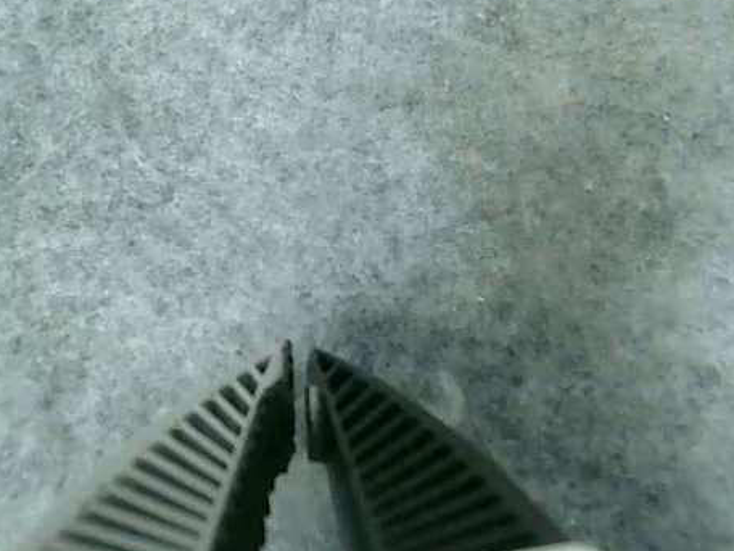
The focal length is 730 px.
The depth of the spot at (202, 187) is 16.5 cm.
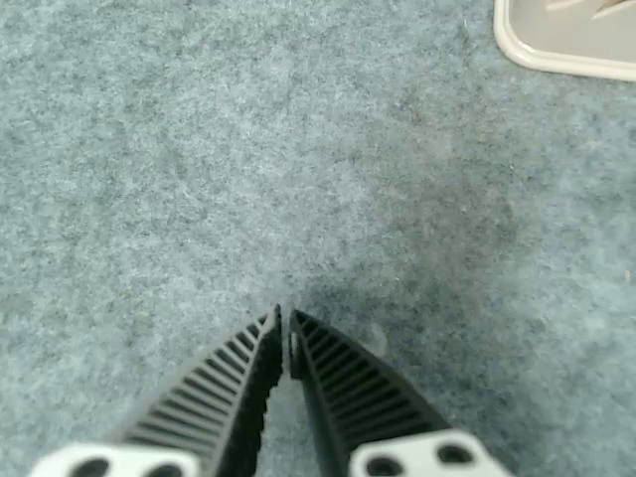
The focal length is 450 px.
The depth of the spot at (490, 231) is 16.6 cm.
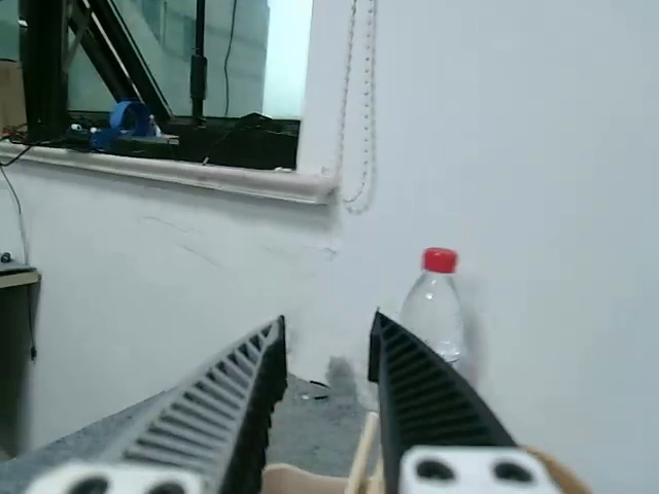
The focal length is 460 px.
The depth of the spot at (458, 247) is 49.8 cm.
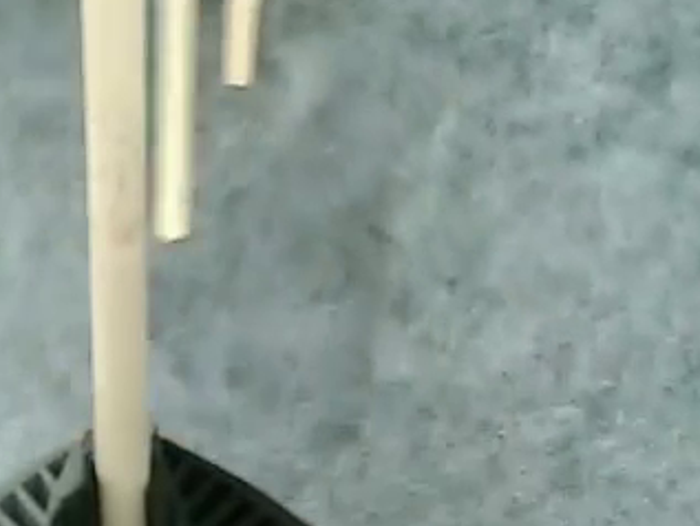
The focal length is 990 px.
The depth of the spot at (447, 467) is 21.2 cm.
